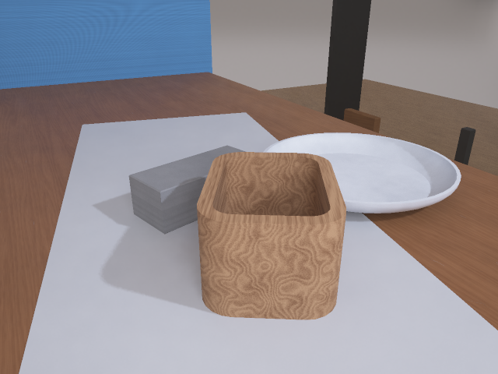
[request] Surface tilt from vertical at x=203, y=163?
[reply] about 90 degrees
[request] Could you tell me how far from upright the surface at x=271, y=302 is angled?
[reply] about 0 degrees
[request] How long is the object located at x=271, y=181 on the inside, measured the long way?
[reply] about 0.090 m
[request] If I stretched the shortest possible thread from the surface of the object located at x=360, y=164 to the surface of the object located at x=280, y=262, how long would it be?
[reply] about 0.018 m
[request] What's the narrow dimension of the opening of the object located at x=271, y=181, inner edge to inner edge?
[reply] about 0.066 m
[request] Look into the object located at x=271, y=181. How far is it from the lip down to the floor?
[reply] about 0.054 m
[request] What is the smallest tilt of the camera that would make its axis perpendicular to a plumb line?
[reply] about 25 degrees
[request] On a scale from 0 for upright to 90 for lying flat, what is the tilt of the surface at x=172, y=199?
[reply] about 0 degrees
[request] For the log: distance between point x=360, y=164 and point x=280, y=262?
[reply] about 0.264 m
